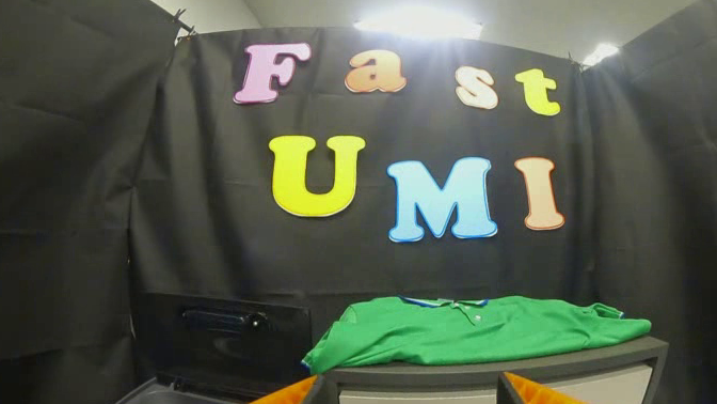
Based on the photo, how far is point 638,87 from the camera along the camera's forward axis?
88.5 cm

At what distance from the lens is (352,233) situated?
111.1 centimetres

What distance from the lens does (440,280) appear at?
41.47 inches

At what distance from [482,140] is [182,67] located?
4.015ft

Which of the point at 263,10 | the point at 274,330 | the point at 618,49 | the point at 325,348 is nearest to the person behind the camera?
the point at 325,348

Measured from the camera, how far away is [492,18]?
7.463ft

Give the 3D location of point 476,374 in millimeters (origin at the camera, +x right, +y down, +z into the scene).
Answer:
(107, 187, 280)

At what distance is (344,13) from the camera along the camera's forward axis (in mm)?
2467

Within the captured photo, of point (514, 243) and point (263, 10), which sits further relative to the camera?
point (263, 10)

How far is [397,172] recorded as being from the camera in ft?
3.786

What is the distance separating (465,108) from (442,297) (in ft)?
2.538

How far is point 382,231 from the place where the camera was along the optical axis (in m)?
1.113

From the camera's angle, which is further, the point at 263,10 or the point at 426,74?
the point at 263,10

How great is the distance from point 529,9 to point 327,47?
1877 millimetres

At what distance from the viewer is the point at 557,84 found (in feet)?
3.982

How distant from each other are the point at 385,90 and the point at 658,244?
110.7 centimetres

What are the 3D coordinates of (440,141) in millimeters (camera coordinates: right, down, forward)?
(274, -243, 1168)

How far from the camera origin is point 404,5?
7.611 ft

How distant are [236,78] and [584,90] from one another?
1.398 meters

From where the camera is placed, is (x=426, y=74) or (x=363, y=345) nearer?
(x=363, y=345)

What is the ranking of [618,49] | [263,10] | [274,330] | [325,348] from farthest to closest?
[263,10] > [618,49] > [274,330] > [325,348]

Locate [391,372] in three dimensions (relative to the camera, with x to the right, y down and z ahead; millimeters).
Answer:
(25, 184, 295)

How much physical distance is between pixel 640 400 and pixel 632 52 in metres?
1.347
